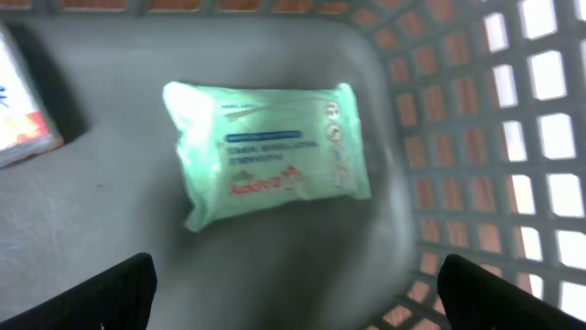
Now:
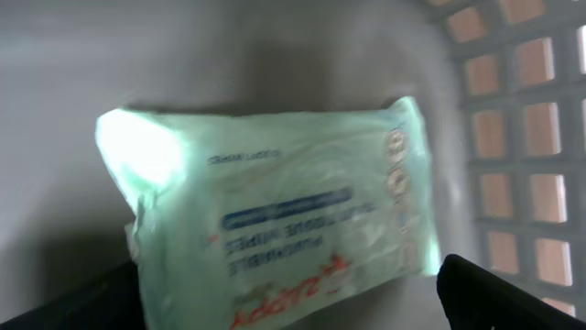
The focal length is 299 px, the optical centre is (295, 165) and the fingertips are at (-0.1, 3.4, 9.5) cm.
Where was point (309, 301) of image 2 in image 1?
[275, 190]
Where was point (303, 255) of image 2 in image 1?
[271, 162]
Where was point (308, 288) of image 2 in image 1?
[274, 182]
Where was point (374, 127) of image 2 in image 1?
[317, 97]
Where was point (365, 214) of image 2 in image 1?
[311, 146]
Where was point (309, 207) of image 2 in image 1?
[275, 137]
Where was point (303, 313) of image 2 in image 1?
[272, 197]
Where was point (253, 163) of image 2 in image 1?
[242, 109]
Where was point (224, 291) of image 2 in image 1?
[227, 172]
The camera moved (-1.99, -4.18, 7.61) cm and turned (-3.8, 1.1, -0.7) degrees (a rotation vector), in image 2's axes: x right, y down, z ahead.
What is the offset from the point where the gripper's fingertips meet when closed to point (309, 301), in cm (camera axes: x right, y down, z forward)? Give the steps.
Match in image 1: (275, 190)
Lens distortion: small
With the camera's turn undone = (275, 190) rotated by (3.8, -1.1, 0.7) degrees = (269, 170)
Parallax in y = 170 - 301 = -131 px
Pixels from centre = 170 - 165 = 5 px
Depth = (focal length · move down - pixels from centre · move ahead) / parallax = (299 · (-4.18) - 5 · 7.61) / (-131) = (-1249.82 - 38.05) / (-131) = -1287.87 / (-131) = 9.8 cm
Right of the camera = (x - centre x) · depth / focal length = (309 - 295) · 9.8 / 299 = 0.5 cm
Down from the camera = (y - centre y) · depth / focal length = (301 - 165) · 9.8 / 299 = 4.5 cm
Offset = (right, down, depth) - fingertips = (0.5, 4.5, 9.8) - (-0.1, 3.4, 9.5) = (0.6, 1.1, 0.3) cm
If I closed now, would that point be between the fingertips? maybe
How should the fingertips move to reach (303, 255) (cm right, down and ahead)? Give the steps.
Match in image 1: (271, 162)
Lens distortion: small
With the camera's turn undone = (271, 162) rotated by (3.8, -1.1, 0.7) degrees = (265, 142)
Parallax in y = 142 - 255 = -113 px
Pixels from centre = 142 - 165 = -23 px
Depth = (focal length · move down - pixels from centre · move ahead) / parallax = (299 · (-4.18) - (-23) · 7.61) / (-113) = (-1249.82 - (-175.03)) / (-113) = -1074.79 / (-113) = 9.5 cm
Right of the camera = (x - centre x) · depth / focal length = (303 - 295) · 9.5 / 299 = 0.3 cm
Down from the camera = (y - centre y) · depth / focal length = (255 - 165) · 9.5 / 299 = 2.9 cm
Offset = (right, down, depth) - fingertips = (0.3, 2.9, 9.5) - (-0.1, 3.4, 9.5) = (0.4, -0.5, 0.0) cm
If I closed now, would that point be between the fingertips? yes
